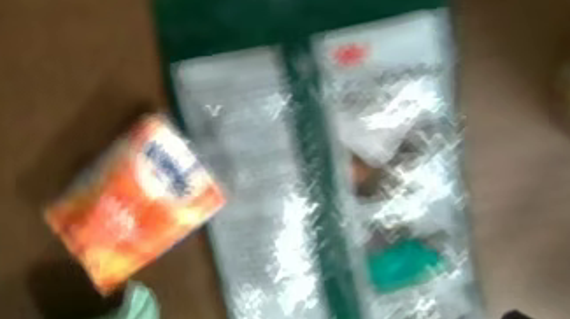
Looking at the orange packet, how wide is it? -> 0.070 metres.
